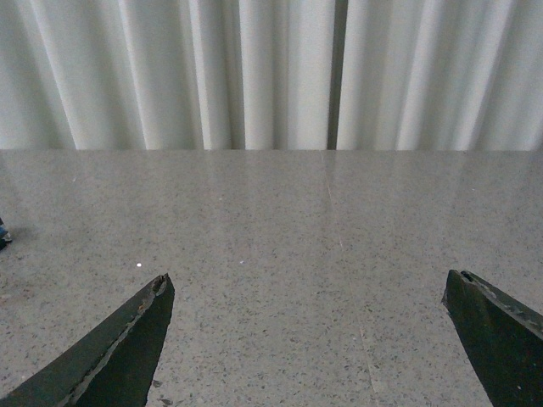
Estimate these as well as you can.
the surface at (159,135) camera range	673 mm
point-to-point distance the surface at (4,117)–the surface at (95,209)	380 mm
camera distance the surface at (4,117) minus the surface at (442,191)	149 mm
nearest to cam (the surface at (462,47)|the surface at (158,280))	The surface at (158,280)
